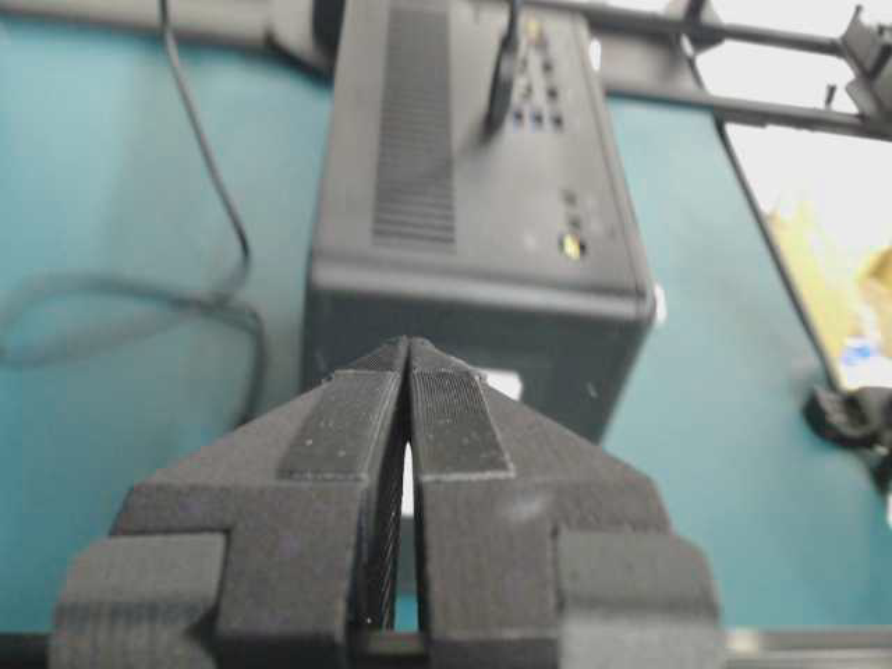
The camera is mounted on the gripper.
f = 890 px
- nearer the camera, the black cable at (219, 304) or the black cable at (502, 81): the black cable at (502, 81)
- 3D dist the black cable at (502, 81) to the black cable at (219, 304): 26.5 cm
